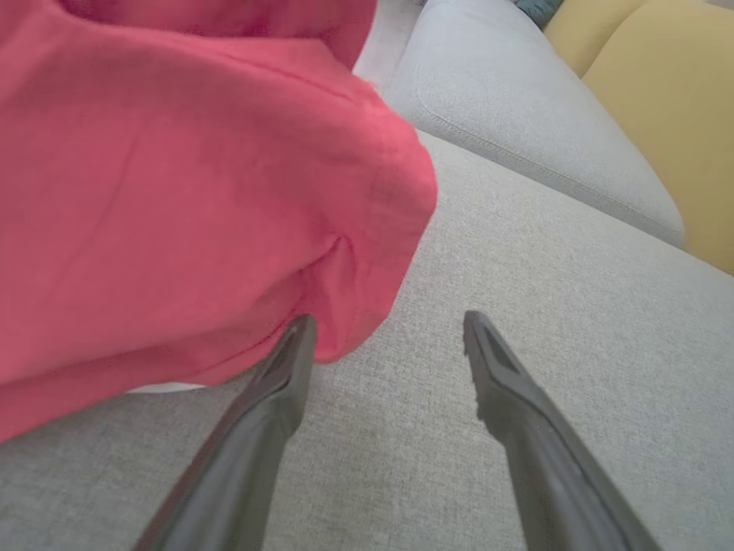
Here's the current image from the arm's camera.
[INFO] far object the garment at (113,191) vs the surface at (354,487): surface at (354,487)
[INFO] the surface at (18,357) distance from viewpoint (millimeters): 90
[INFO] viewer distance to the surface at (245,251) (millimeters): 103
